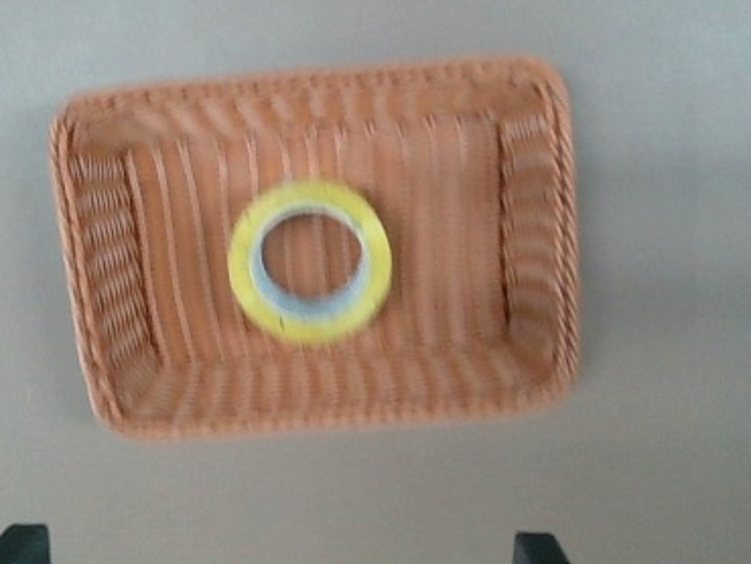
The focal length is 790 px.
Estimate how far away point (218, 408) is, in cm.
57.4
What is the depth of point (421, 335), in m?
0.610
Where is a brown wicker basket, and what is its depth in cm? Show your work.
Position in the image: (455, 147)
Opposite edges: (67, 267), (575, 231)
Size in the image = sqrt((575 - 67)^2 + (267 - 231)^2) = 509 px
Physical size: about 34.6 cm
Distance = focal length * physical size / size in the image = 790 * 34.6 / 509 = 53.7 cm
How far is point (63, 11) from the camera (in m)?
0.564
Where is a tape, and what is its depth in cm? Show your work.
Position in the image: (293, 319)
Opposite edges: (228, 262), (390, 262)
Size in the image = 390 - 228 = 162 px
Physical size: about 11.4 cm
Distance = focal length * physical size / size in the image = 790 * 11.4 / 162 = 55.6 cm
